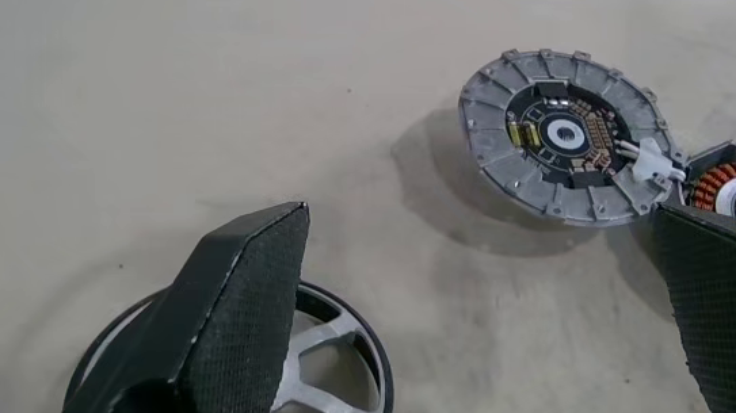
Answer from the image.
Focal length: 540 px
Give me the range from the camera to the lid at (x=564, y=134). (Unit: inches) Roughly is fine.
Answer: The camera is 8 in from the lid at (x=564, y=134).
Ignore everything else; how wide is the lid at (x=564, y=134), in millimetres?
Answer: About 82 mm.
